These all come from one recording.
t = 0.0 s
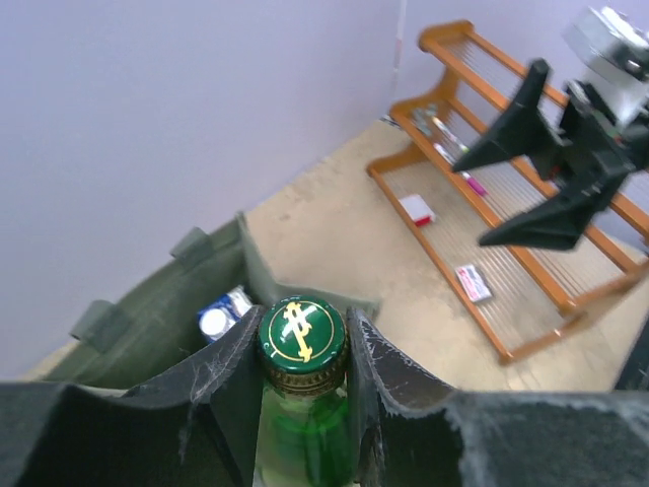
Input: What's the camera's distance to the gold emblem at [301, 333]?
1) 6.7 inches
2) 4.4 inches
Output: 2) 4.4 inches
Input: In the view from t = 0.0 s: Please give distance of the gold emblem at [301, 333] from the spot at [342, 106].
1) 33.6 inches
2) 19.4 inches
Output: 1) 33.6 inches
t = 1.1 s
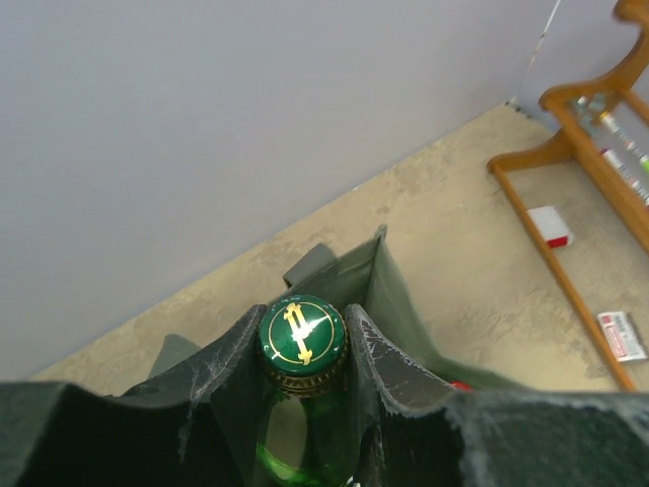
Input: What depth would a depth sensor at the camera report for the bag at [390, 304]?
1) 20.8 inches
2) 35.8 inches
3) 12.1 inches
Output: 3) 12.1 inches
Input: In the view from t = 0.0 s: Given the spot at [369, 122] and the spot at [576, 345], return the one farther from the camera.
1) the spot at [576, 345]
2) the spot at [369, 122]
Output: 2) the spot at [369, 122]
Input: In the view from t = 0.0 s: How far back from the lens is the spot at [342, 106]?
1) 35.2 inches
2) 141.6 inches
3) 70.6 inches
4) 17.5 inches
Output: 1) 35.2 inches
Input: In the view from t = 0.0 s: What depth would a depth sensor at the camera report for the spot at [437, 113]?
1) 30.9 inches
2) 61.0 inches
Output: 1) 30.9 inches
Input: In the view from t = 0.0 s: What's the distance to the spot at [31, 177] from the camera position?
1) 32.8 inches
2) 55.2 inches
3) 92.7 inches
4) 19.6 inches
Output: 4) 19.6 inches
